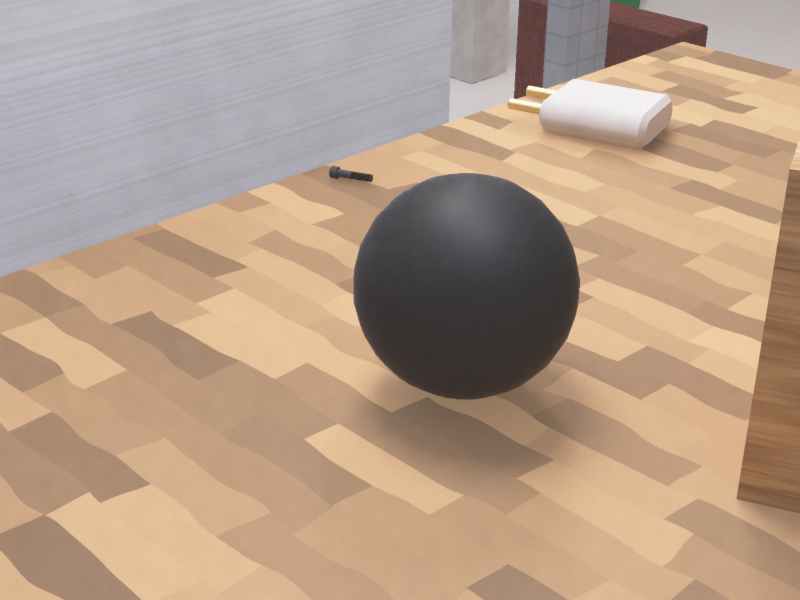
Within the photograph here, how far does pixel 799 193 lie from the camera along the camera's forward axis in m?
0.277

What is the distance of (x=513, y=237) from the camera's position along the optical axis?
322mm

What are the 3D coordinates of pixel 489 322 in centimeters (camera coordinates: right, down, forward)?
(2.2, 0.6, 31.9)

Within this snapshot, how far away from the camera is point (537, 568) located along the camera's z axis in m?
0.292

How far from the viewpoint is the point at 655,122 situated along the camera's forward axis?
52.3 centimetres

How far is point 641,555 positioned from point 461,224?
9.0 centimetres

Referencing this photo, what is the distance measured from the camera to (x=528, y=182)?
19.29 inches

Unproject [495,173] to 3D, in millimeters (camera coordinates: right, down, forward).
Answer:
(36, -48, 498)

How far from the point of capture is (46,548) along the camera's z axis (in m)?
0.296

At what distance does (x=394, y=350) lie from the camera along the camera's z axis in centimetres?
33.2

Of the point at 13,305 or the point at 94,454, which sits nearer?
the point at 94,454

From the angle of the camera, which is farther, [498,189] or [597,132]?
[597,132]

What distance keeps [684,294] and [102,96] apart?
0.328 meters

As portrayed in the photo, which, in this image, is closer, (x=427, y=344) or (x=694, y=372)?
(x=427, y=344)

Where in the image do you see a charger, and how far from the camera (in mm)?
[600,112], 520 mm

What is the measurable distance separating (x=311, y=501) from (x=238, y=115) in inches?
15.99

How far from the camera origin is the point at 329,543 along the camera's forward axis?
29.9 centimetres

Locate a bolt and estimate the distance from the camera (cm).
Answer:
[349, 174], 48.7 cm

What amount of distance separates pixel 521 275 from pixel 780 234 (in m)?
0.065
